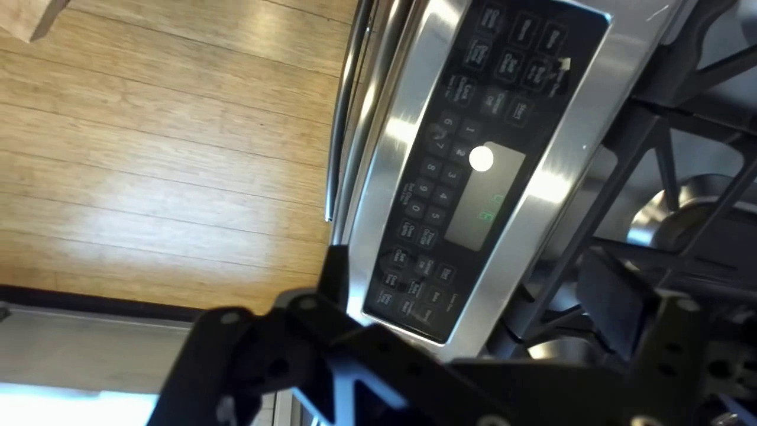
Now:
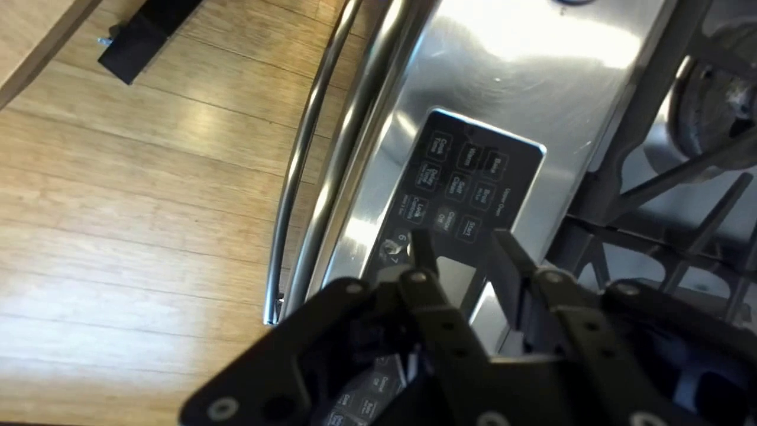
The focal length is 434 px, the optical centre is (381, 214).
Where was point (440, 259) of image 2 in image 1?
[486, 145]
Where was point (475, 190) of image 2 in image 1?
[528, 69]
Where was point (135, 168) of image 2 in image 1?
[202, 72]
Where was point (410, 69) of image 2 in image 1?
out of view
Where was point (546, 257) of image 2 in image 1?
[603, 142]
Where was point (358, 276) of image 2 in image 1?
[403, 162]
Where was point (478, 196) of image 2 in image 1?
[531, 75]
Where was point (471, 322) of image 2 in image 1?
[516, 210]
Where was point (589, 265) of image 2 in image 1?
[651, 151]
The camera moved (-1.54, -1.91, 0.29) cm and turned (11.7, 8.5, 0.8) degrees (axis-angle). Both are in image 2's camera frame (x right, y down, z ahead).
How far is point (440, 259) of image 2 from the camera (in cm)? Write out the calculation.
In image 1: (486, 145)
Lens distortion: small
With the camera's turn undone = (486, 145) rotated by (-11.7, -8.5, -0.8) degrees = (418, 234)
Parallax in y = 234 - 259 = -25 px
Pixels from centre = 234 - 214 = 20 px
Depth = (focal length * move down - pixels from centre * move ahead) / parallax = (434 * (-1.91) - 20 * 0.29) / (-25) = (-828.94 - 5.8) / (-25) = -834.74 / (-25) = 33.4 cm
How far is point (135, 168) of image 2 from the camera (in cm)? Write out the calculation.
In image 1: (202, 72)
Lens distortion: small
With the camera's turn undone = (202, 72) rotated by (-11.7, -8.5, -0.8) degrees = (130, 161)
Parallax in y = 161 - 168 = -7 px, too small to triangulate
Depth by eye: about 109.7 cm
